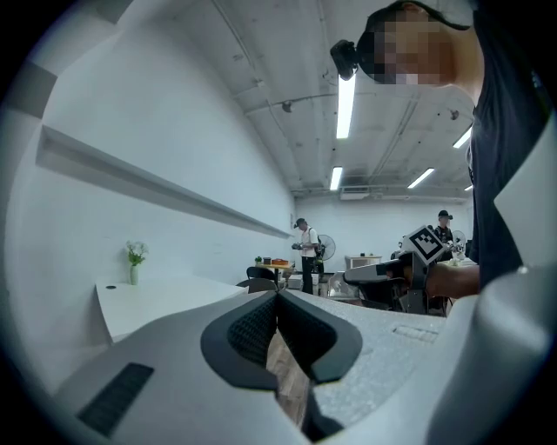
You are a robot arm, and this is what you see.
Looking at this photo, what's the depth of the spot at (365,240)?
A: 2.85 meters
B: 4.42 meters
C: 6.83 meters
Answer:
B: 4.42 meters
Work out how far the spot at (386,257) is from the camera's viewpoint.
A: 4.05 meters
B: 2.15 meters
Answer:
A: 4.05 meters
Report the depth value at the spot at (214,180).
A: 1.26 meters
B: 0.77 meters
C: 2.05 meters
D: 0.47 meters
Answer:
A: 1.26 meters
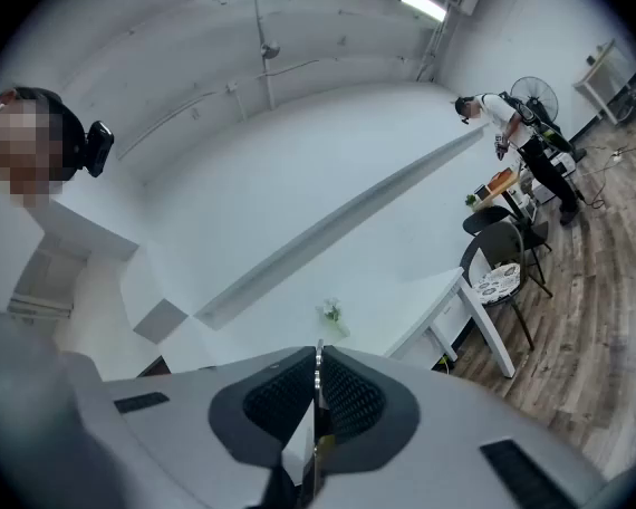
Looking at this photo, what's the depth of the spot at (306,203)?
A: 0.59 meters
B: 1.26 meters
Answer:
B: 1.26 meters
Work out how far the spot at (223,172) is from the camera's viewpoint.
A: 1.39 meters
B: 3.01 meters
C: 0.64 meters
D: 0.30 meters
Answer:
A: 1.39 meters
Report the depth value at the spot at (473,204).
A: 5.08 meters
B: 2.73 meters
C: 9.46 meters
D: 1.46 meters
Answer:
D: 1.46 meters
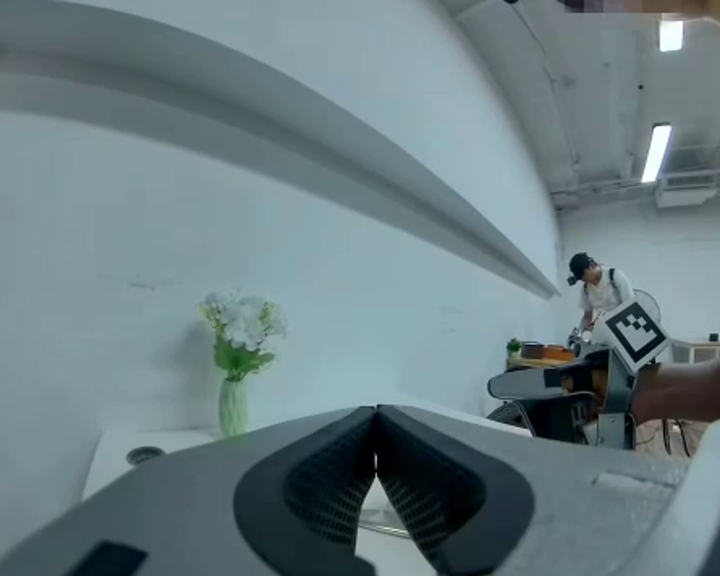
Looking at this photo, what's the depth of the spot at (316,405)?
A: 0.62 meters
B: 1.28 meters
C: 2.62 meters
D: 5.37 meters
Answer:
A: 0.62 meters
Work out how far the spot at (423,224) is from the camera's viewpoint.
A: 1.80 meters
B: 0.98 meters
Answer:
B: 0.98 meters
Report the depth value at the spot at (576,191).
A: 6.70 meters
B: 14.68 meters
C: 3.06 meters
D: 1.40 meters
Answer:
C: 3.06 meters
